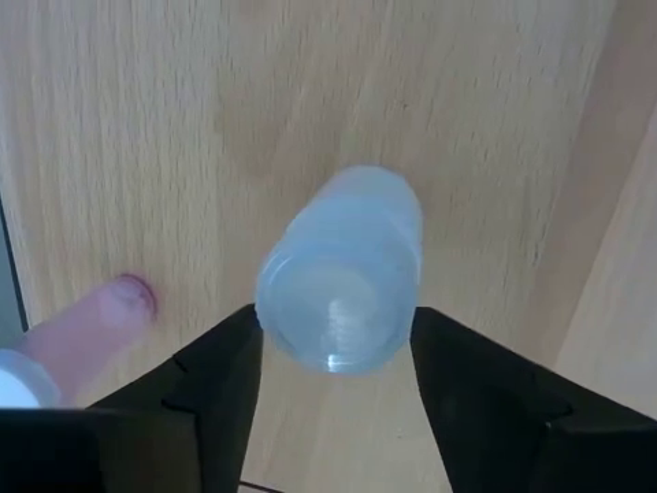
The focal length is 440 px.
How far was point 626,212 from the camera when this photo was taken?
170 millimetres

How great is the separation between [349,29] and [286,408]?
14.1 centimetres

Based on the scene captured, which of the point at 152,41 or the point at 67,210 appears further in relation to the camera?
the point at 67,210

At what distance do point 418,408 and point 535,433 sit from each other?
0.114m

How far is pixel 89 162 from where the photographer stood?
0.505 ft

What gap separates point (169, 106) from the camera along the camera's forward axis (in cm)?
14.1

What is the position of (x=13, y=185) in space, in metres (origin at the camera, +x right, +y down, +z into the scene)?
(-0.124, -0.024, 0.164)

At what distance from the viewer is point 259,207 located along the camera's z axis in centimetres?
14.9

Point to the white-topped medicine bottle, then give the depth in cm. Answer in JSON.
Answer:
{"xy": [340, 269], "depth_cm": 8.7}

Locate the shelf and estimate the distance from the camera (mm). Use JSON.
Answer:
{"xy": [270, 110], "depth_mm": 135}

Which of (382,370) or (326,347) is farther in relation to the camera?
(382,370)

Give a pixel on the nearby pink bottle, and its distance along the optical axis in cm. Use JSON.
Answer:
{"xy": [65, 347], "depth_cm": 13.0}

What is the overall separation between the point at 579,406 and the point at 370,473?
0.145 metres

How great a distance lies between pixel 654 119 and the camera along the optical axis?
15.7cm

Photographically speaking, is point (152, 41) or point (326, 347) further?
point (152, 41)

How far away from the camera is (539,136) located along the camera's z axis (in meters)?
0.125

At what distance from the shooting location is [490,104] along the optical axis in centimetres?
12.4

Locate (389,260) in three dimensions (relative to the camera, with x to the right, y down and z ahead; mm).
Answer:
(12, 3, 89)

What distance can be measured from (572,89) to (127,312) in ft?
0.521

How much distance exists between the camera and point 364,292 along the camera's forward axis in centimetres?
8.8
